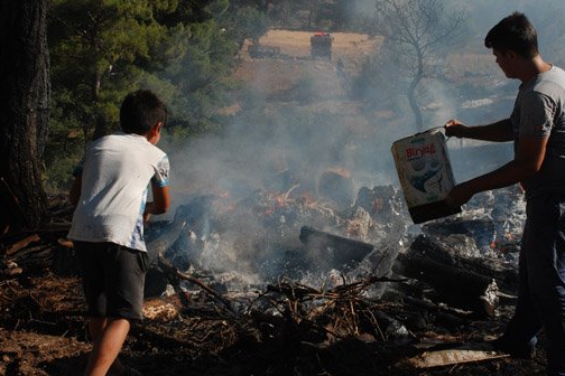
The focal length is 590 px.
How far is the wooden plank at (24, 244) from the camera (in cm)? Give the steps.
Opposite edges: (4, 253), (38, 235)
Actual span ≈ 36.3 cm
Apparent span = √((38 − 4)² + (253 − 235)²) = 38 px
Depth = focal length × actual span / apparent span = 590 × 36.3 / 38 = 563.6 cm
